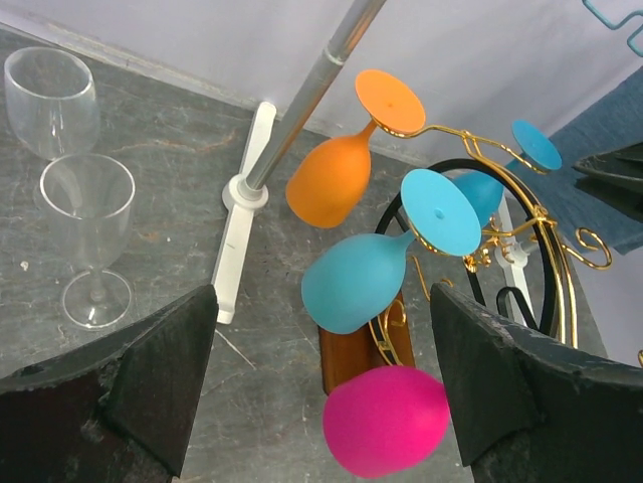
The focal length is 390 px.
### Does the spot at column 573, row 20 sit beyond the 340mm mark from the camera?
yep

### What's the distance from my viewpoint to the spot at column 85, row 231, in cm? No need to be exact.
approx. 27cm

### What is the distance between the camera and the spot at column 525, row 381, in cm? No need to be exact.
approx. 8cm

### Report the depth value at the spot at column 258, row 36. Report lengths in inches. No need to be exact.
approx. 21in

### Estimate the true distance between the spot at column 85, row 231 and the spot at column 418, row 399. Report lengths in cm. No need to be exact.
approx. 26cm

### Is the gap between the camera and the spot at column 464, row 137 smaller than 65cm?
yep

